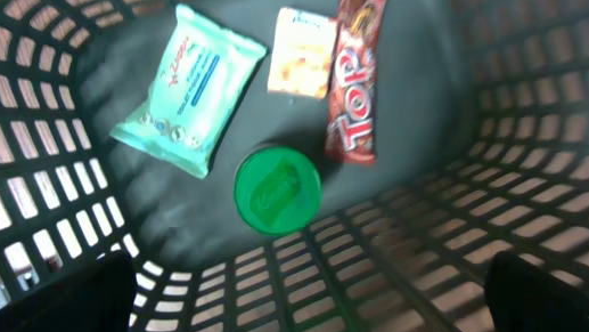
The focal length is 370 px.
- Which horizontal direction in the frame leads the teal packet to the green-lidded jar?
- right
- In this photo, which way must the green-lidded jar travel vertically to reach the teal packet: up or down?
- up
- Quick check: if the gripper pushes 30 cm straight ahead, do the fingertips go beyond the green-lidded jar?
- yes
